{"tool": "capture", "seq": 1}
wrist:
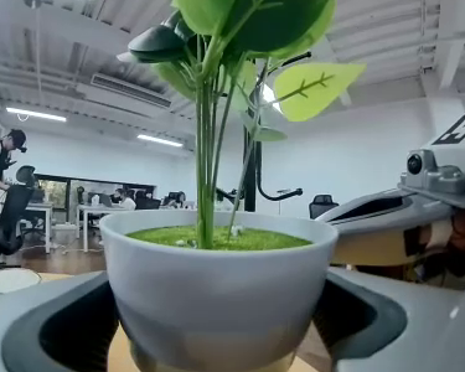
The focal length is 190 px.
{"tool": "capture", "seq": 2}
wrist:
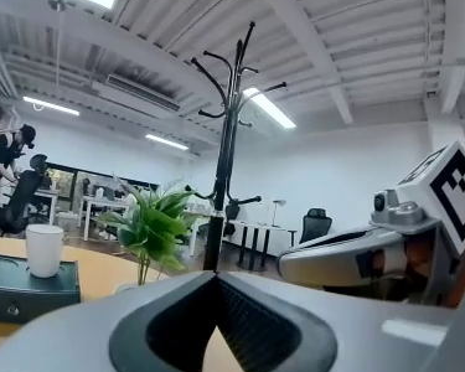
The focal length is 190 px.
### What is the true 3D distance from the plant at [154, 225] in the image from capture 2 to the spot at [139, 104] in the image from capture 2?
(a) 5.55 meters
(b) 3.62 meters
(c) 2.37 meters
b

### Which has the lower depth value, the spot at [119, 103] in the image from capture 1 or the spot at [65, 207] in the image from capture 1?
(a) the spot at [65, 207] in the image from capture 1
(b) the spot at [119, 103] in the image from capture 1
b

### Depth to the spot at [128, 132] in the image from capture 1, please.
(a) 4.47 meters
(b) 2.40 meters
a

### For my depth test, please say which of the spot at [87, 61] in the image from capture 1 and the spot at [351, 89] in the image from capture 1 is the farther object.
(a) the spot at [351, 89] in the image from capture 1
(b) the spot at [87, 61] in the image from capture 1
a

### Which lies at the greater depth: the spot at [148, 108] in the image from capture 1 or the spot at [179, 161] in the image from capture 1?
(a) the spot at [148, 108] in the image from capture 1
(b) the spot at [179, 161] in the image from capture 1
b

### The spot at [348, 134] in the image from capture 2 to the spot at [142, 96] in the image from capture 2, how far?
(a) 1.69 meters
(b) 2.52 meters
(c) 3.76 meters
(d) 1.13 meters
c

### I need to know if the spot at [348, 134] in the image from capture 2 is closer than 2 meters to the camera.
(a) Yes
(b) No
b

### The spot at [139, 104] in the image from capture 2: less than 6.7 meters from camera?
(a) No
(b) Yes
b

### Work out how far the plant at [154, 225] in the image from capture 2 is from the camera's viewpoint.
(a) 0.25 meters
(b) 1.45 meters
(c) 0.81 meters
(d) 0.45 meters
a

